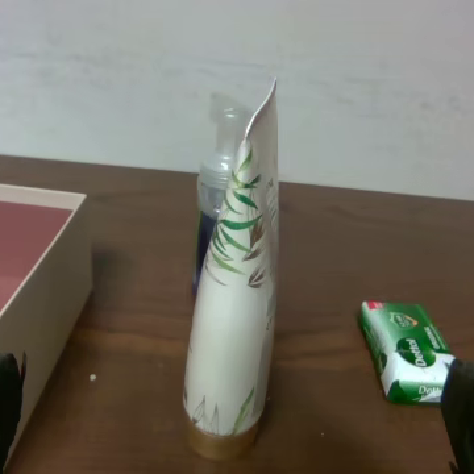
Straight-line range from the fingertips to the bottle at (217, 158): 25.0 cm.
